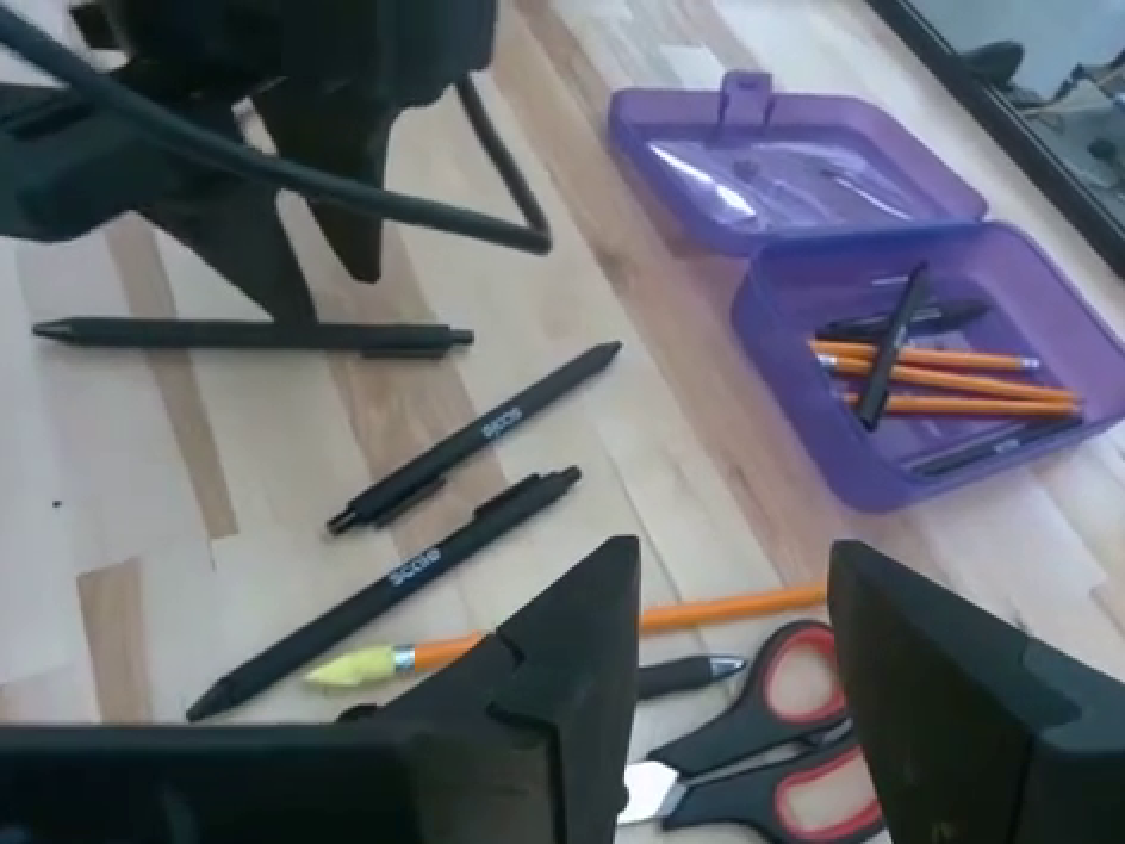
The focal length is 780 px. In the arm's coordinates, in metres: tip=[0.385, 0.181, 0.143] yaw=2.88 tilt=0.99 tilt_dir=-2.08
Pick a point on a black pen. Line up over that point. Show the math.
Black pen: at (411, 485)
Going straight down, the gripper lands at: (519, 772)
Offset right in the image ~ -0.049 m
Offset up in the image ~ 0.089 m
Image right, in the arm's axes = (cos(yaw), sin(yaw)) = (cos(2.88), sin(2.88)) = (-0.966, 0.259)
Image up, in the arm's axes = (-sin(yaw), cos(yaw)) = (-0.259, -0.966)
Move = offset right * image right + offset up * image up = -0.049 * (-0.966, 0.259) + 0.089 * (-0.259, -0.966) = (0.024, -0.099) m
New position = tip + move = (0.385, 0.181) + (0.024, -0.099) = (0.409, 0.082) m
Distance to move = sqrt(0.024**2 + (-0.099)**2) = 0.102 m
Lined up before moving (within 0.02 m)? 0.102 >= 0.02, so no
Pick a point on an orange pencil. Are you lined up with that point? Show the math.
Orange pencil: at (840, 349)
Going straight down, the gripper lands at: (519, 772)
Offset right in the image ~ 0.139 m
Offset up in the image ~ 0.206 m
Image right, in the arm's axes = (cos(yaw), sin(yaw)) = (cos(2.88), sin(2.88)) = (-0.966, 0.259)
Image up, in the arm's axes = (-sin(yaw), cos(yaw)) = (-0.259, -0.966)
Move = offset right * image right + offset up * image up = 0.139 * (-0.966, 0.259) + 0.206 * (-0.259, -0.966) = (-0.188, -0.163) m
New position = tip + move = (0.385, 0.181) + (-0.188, -0.163) = (0.197, 0.018) m
Distance to move = sqrt((-0.188)**2 + (-0.163)**2) = 0.249 m
Lined up (within 0.02 m)? 0.249 >= 0.02, so no
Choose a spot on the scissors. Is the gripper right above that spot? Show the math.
Scissors: at (675, 795)
Going straight down, the gripper lands at: (519, 772)
Offset right in the image ~ 0.049 m
Offset up in the image ~ -0.005 m
Image right, in the arm's axes = (cos(yaw), sin(yaw)) = (cos(2.88), sin(2.88)) = (-0.966, 0.259)
Image up, in the arm's axes = (-sin(yaw), cos(yaw)) = (-0.259, -0.966)
Move = offset right * image right + offset up * image up = 0.049 * (-0.966, 0.259) + (-0.005) * (-0.259, -0.966) = (-0.046, 0.018) m
New position = tip + move = (0.385, 0.181) + (-0.046, 0.018) = (0.339, 0.199) m
Distance to move = sqrt((-0.046)**2 + 0.018**2) = 0.049 m
Lined up (within 0.02 m)? 0.049 >= 0.02, so no
